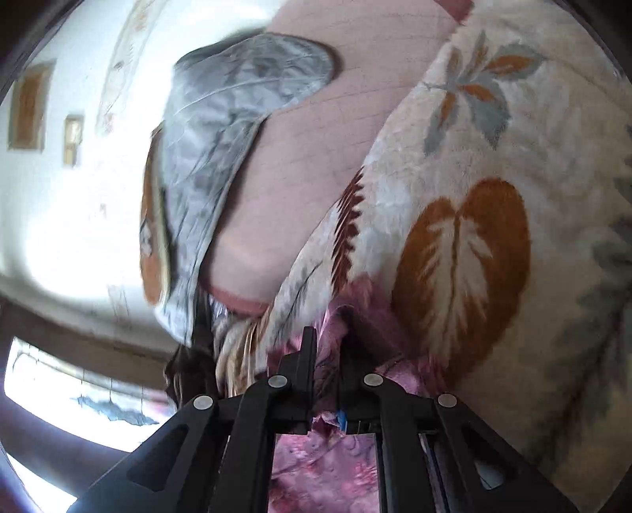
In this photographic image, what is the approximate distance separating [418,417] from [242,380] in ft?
1.602

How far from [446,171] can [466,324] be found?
0.367 feet

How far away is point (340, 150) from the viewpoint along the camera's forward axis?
285 mm

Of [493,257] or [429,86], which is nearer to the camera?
[493,257]

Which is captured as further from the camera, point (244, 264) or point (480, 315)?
point (244, 264)

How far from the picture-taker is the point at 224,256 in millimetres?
405

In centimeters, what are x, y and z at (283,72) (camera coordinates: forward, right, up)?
(19.0, -3.8, 20.5)

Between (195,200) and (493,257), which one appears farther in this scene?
(195,200)

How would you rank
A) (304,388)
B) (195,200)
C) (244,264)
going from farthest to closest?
(244,264) > (195,200) > (304,388)

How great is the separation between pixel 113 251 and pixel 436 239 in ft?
3.185

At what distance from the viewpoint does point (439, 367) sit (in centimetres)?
13.4

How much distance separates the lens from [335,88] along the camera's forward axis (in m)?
0.226

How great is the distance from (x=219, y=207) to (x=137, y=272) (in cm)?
73.8

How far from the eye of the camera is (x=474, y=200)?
0.132 meters

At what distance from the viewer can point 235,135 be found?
239 millimetres

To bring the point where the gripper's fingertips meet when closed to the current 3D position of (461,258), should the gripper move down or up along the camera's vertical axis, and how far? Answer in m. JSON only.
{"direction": "up", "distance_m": 0.043}

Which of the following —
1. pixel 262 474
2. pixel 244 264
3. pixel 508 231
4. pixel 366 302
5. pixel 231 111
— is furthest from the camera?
pixel 244 264

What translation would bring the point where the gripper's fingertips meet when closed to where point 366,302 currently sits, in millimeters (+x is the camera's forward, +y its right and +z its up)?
(47, 33, 12)

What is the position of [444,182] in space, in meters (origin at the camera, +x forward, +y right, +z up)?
(0.155, 0.092, 0.064)

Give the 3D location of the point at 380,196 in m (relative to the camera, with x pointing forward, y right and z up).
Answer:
(0.224, 0.059, 0.071)

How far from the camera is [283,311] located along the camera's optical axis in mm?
373

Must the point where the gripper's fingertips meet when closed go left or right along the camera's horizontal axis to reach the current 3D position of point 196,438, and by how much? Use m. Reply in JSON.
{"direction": "left", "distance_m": 0.035}

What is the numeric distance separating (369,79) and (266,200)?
8.52 inches

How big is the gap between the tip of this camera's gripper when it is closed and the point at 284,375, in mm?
50

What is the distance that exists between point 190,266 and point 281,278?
0.538 ft

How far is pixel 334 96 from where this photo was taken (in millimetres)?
233

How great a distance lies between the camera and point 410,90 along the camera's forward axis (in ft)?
0.712
